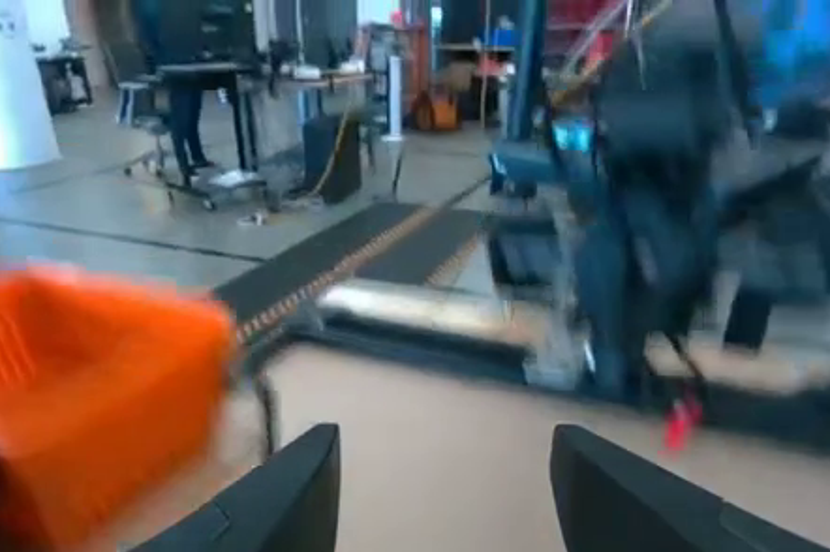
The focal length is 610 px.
the orange basket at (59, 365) along-axis distance ahead of gripper: 21.3 cm
L/R of the orange basket w.r.t. gripper: left
